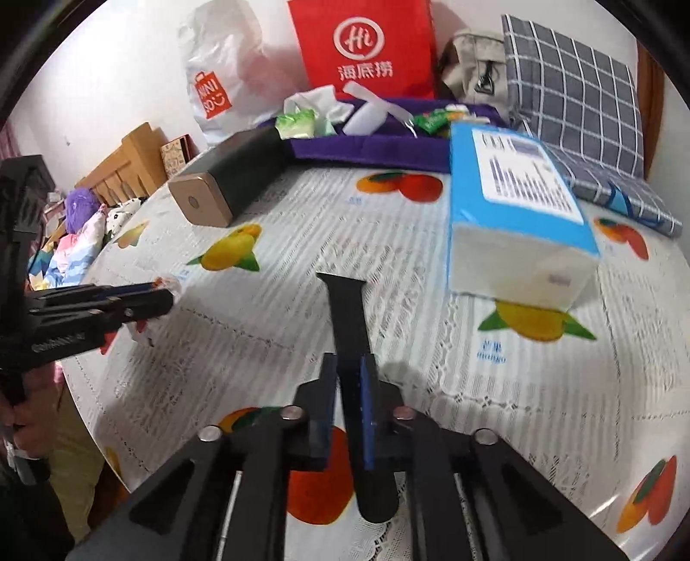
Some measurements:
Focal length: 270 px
[request] Where along the depth axis is the blue tissue pack seen at (512, 215), counting from the camera in centimetres? Round it.
[reply] 11
[request] Where along the depth axis is the black strap seen at (352, 340), counting from the camera in centimetres? Round it.
[reply] 15
[request] Where along the depth axis is pixel (371, 79), counting from the camera in centimetres? Round it.
[reply] 34
[request] Where along the depth axis is pixel (365, 405), counting from the camera in centimetres? Round it.
[reply] 8
[request] Where along the depth axis is pixel (530, 317), counting from the camera in centimetres? Round it.
[reply] 13
[request] Where along the depth axis is pixel (167, 211), counting from the camera in centimetres? Round it.
[reply] 31
